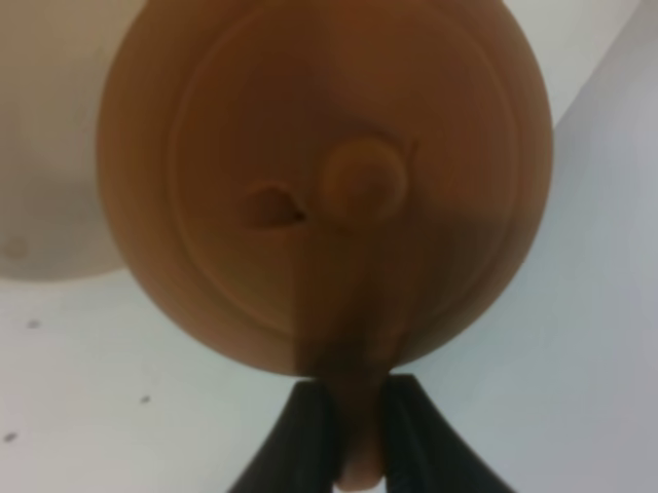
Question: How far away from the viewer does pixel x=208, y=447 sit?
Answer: About 37.1 centimetres from the camera.

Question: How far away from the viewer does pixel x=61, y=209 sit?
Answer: About 19.6 centimetres from the camera.

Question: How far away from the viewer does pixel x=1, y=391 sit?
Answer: About 23.8 centimetres from the camera.

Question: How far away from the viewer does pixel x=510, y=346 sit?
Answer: About 42.4 centimetres from the camera.

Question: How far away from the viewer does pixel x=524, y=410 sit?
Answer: About 42.1 centimetres from the camera.

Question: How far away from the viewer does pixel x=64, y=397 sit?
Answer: About 26.2 centimetres from the camera.

